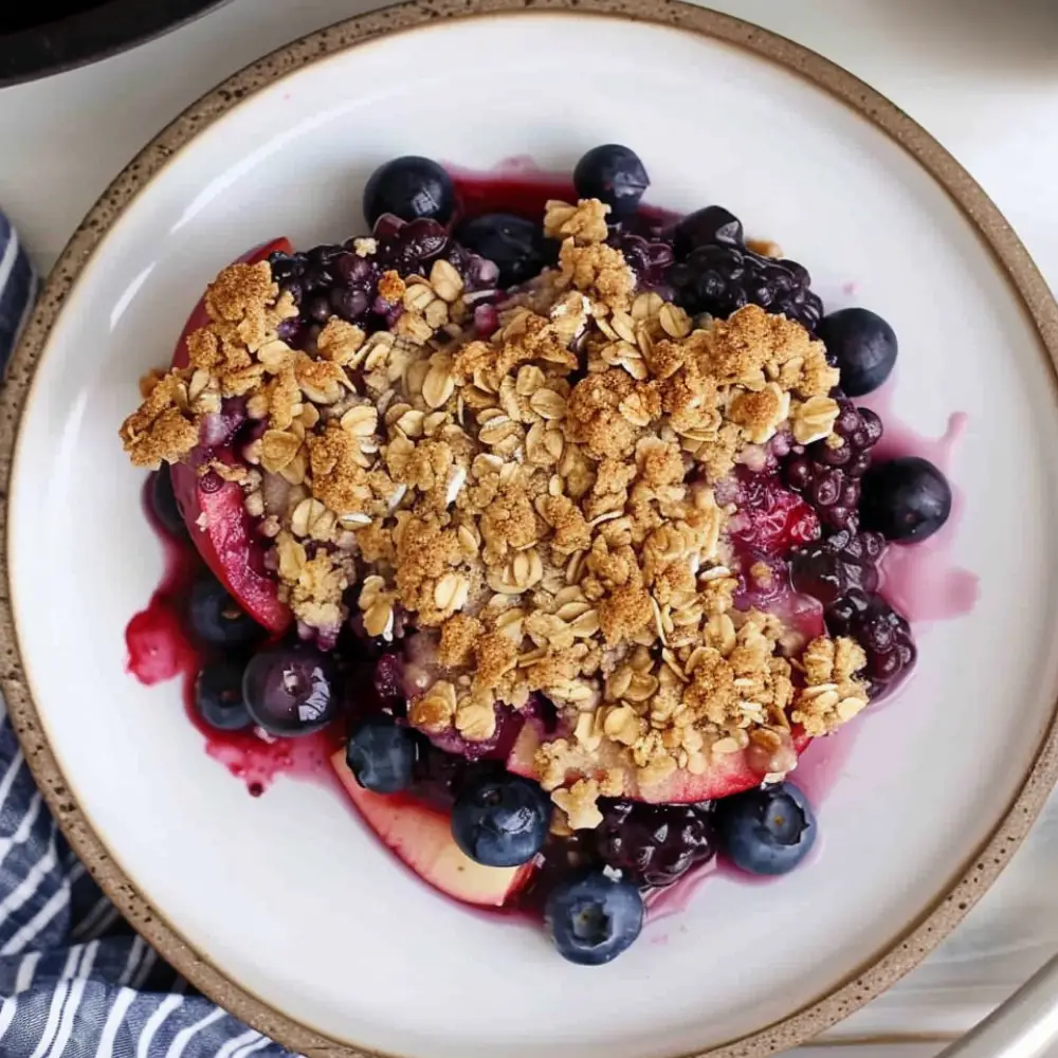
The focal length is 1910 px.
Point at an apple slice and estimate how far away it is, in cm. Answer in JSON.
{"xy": [225, 506], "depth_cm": 30.4}
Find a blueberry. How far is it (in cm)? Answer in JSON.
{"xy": [509, 245], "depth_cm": 31.7}
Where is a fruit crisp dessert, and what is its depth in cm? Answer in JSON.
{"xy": [540, 532], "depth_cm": 29.8}
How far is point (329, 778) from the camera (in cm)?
33.1
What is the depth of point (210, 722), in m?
0.326
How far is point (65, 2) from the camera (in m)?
0.285
